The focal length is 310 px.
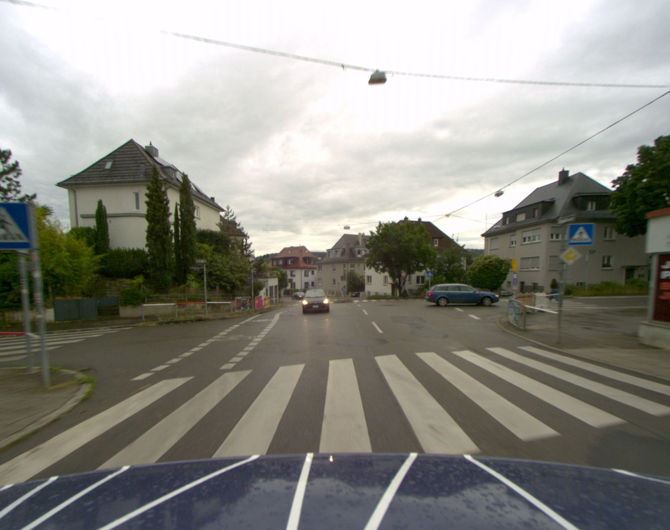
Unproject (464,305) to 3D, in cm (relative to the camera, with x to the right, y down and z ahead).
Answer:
(813, 268, 2018)

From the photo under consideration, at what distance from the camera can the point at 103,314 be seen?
51.8 ft

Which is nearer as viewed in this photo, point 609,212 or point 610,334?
point 610,334

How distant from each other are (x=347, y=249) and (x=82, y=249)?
2076 inches

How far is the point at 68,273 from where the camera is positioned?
14280 millimetres

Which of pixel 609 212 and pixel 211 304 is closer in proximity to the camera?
pixel 211 304

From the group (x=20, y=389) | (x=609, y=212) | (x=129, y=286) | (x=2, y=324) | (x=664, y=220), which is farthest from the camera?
(x=609, y=212)

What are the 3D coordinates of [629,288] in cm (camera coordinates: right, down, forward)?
(2510, 226, 2847)

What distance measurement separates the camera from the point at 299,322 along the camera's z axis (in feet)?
46.7

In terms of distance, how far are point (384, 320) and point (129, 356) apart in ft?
32.8

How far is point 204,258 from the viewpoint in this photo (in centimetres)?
2060

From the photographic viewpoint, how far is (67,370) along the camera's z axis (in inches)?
272

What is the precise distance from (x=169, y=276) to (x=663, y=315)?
20030mm

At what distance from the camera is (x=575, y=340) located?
949cm

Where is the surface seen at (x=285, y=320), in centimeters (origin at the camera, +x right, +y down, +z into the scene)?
(-261, 285, 1519)

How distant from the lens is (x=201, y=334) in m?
11.6

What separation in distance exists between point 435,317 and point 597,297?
15730mm

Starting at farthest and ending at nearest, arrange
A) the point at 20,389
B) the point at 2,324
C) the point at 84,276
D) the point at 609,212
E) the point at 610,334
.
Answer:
the point at 609,212
the point at 84,276
the point at 2,324
the point at 610,334
the point at 20,389

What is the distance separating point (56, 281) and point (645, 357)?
22.0m

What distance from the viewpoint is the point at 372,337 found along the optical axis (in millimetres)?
9938

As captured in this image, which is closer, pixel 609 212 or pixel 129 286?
pixel 129 286

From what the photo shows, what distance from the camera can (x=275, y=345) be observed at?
9076mm

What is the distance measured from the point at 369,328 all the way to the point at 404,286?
1458 inches
